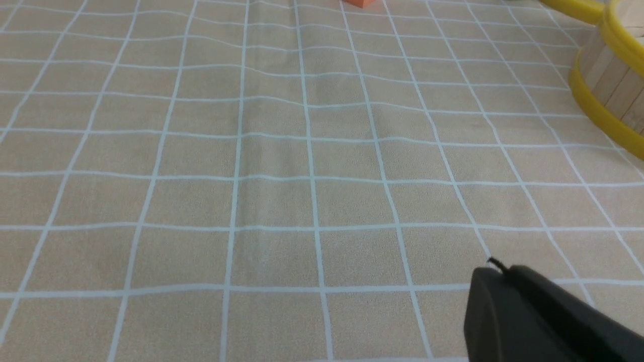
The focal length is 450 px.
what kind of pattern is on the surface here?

it's a beige surface with a grid of pale lines.

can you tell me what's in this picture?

a mostly empty beige checked cloth, with part of a round yellow-rimmed object at the upper right, a bit of something orange at the top edge, and a dark gripper part at the lower right.

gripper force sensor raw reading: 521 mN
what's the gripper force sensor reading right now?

it's reading 521 mN.

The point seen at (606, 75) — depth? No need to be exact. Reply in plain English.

Its depth is about 36 cm.

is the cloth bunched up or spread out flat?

it's spread out flat.

